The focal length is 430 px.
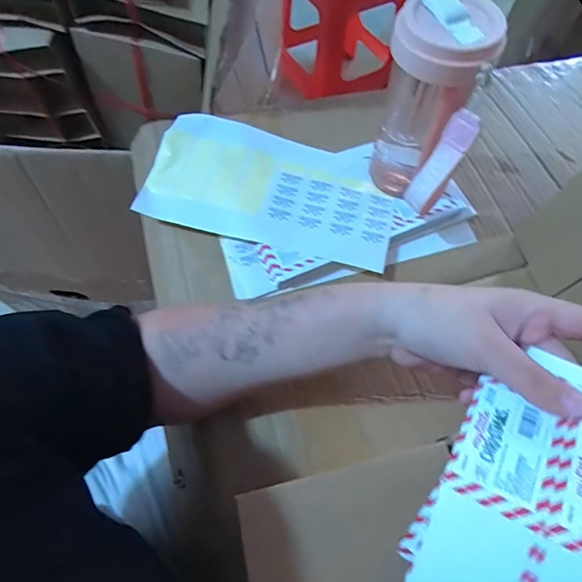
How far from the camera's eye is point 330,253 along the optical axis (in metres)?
0.427

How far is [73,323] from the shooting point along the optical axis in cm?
31.2

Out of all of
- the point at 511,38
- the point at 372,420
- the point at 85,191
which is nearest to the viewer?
the point at 372,420

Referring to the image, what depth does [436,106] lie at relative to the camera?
0.362 m

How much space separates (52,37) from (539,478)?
0.685 m

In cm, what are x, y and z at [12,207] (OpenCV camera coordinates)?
(-45.7, -13.7, 70.9)

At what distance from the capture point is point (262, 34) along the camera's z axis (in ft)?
2.712

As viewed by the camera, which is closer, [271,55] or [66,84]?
[66,84]

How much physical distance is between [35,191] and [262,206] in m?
0.441

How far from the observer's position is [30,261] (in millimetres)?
829

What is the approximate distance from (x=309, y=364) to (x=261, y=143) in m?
0.266

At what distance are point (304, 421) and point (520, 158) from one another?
1.319 ft

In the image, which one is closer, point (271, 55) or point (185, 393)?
point (185, 393)

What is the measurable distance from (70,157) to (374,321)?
0.523 m

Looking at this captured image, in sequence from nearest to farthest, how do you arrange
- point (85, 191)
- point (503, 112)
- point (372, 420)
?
point (372, 420) → point (503, 112) → point (85, 191)

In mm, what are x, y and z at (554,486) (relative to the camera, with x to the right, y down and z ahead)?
(133, 99, 216)

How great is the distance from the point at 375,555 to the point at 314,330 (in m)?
0.156

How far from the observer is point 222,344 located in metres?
0.321

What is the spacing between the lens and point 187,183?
46.0cm

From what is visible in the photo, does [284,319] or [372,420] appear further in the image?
[372,420]

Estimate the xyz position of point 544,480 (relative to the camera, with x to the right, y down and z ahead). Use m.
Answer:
(0.130, 0.097, 0.218)

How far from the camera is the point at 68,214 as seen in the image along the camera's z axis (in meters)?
0.736

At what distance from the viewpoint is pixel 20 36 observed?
55.5 centimetres
